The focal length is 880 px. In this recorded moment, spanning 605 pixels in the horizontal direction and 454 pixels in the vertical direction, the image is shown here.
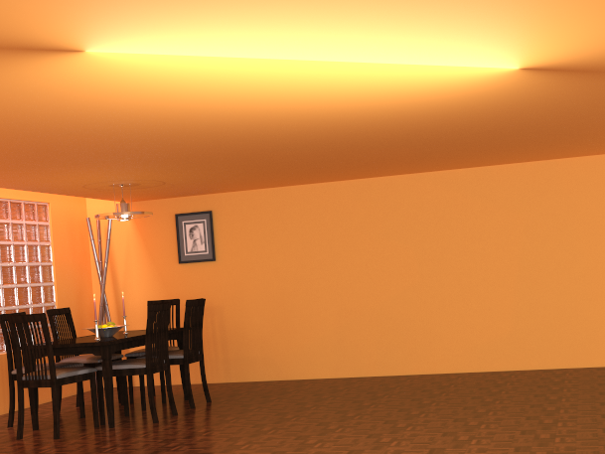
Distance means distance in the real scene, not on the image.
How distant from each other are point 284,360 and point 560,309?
2.44m

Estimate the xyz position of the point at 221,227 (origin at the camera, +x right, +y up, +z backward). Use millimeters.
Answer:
(-732, -3, -8022)

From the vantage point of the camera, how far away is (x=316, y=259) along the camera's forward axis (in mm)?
7736

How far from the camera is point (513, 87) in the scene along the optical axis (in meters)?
4.09

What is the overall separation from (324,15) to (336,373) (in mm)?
5249

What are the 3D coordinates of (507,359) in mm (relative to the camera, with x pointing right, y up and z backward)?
(1702, -1098, -7198)

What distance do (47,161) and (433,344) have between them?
140 inches

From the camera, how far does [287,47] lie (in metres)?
3.13

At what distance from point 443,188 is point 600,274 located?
1.47 m

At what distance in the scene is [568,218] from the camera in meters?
7.08

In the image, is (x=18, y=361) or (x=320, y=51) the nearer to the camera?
(x=320, y=51)

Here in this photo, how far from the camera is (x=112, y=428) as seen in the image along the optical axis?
5.83 m

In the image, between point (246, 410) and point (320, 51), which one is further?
point (246, 410)

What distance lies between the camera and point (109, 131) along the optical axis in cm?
456

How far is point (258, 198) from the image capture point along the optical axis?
7.92m

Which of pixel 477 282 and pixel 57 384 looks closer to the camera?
pixel 57 384

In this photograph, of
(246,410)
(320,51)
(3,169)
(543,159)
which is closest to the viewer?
(320,51)

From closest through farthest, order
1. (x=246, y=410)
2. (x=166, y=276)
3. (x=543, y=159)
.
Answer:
(x=246, y=410), (x=543, y=159), (x=166, y=276)

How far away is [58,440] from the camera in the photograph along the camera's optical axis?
5.53 m

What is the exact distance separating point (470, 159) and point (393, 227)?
3.50 ft

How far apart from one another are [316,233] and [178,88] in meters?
4.16

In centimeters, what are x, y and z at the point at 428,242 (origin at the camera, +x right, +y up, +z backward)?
(107, -13, -743)

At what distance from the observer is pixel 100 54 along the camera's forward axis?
3073 mm
